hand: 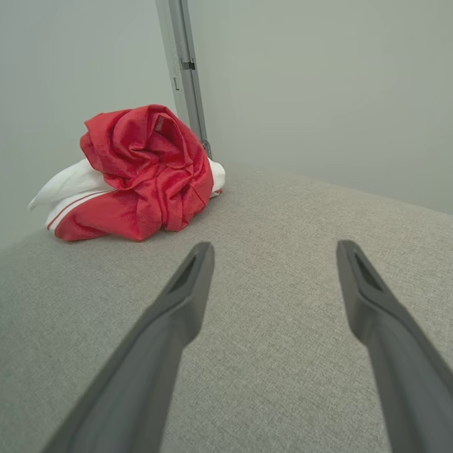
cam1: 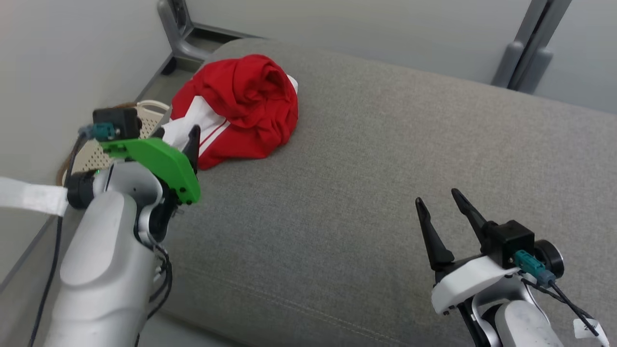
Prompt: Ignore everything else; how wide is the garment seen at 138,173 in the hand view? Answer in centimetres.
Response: About 21cm, judging by the image.

